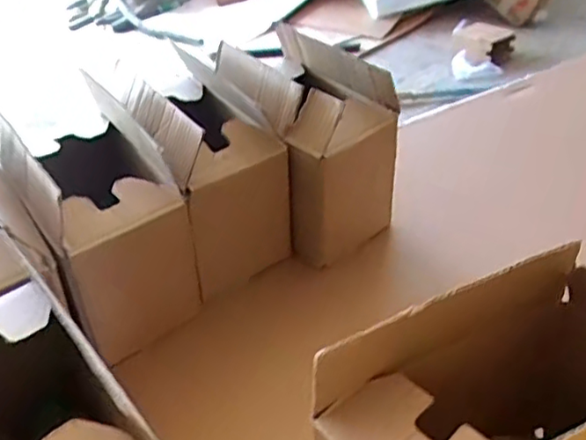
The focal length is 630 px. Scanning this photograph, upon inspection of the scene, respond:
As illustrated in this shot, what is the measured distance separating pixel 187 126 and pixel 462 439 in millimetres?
403

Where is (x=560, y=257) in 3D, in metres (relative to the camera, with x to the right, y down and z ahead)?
(0.191, 0.027, 0.450)

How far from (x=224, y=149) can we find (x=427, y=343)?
33.8 centimetres

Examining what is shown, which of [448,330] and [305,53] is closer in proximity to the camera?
[448,330]

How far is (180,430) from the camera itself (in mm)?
798

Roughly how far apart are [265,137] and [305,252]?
158 millimetres

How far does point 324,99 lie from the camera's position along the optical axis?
679 mm

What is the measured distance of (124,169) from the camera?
2.435ft

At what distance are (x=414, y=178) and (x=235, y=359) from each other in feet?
1.891

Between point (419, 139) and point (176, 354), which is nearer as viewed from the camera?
point (176, 354)

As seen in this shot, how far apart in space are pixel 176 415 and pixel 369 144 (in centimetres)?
41.5

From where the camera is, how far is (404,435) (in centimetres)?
39.0

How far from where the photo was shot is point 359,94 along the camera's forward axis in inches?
31.96

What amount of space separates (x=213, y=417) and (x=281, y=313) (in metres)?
0.163

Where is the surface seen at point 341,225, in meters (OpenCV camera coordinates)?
(0.060, 0.007, 0.779)

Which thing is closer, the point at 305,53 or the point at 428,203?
the point at 305,53

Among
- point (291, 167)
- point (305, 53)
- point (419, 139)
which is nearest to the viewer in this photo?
point (291, 167)

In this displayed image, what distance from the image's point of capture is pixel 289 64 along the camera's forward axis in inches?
35.41

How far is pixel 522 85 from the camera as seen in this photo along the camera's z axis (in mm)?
1142

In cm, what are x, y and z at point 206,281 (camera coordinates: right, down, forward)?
(-10.3, 7.2, 74.9)

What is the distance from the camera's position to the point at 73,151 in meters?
0.732

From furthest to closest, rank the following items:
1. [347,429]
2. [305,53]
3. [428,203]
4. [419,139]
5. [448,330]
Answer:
[428,203] → [419,139] → [305,53] → [448,330] → [347,429]

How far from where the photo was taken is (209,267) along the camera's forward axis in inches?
29.22
